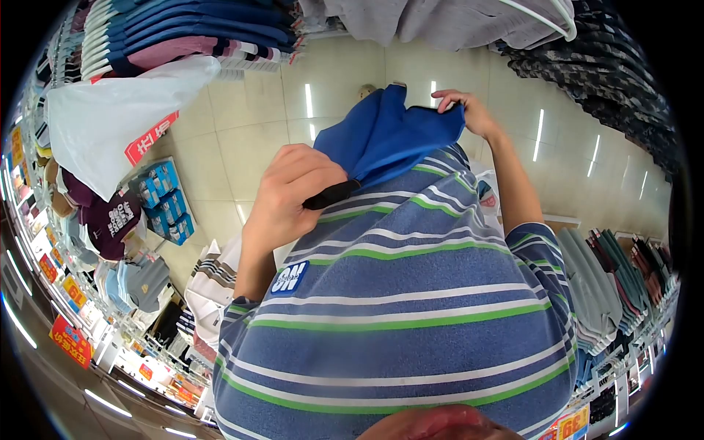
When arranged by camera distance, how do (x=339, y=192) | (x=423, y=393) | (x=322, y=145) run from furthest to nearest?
(x=322, y=145), (x=339, y=192), (x=423, y=393)

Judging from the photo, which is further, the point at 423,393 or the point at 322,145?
the point at 322,145

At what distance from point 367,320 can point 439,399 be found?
3.57 inches

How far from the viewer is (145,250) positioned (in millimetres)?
1379

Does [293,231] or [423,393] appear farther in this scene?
[293,231]

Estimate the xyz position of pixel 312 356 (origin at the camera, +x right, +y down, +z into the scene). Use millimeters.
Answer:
(-25, 109, 163)

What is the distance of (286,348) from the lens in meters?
0.172

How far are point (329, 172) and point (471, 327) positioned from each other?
188mm

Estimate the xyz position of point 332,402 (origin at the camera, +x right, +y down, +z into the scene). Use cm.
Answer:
(-0.8, 13.5, 13.3)

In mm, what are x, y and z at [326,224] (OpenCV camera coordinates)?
(-21, -1, 281)

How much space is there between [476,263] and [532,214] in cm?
22.8

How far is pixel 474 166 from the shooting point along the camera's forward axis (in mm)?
1101

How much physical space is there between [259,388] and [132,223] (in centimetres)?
186.0

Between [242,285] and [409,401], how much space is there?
288 mm

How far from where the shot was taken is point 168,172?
1.606 meters

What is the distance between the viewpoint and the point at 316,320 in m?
0.182

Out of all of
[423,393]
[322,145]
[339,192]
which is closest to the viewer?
[423,393]

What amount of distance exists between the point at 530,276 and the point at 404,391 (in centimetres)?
18.7

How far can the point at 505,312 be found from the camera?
142 millimetres

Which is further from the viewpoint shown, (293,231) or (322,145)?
(322,145)

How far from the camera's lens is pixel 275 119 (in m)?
1.306

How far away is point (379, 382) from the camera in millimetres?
136

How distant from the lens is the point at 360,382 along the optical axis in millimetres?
139
